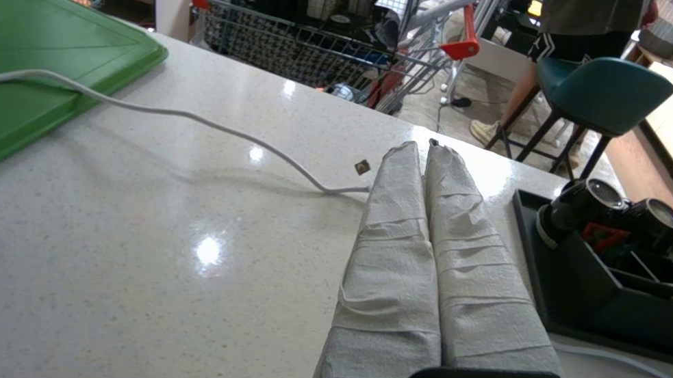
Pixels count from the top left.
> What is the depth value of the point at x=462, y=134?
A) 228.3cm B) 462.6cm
A) 228.3cm
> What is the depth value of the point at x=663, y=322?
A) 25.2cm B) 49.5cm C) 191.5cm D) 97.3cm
B) 49.5cm
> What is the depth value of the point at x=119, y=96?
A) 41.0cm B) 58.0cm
B) 58.0cm
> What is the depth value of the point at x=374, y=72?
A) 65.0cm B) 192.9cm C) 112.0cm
C) 112.0cm
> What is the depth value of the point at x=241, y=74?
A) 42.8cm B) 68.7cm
B) 68.7cm
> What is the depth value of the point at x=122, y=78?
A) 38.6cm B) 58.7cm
B) 58.7cm
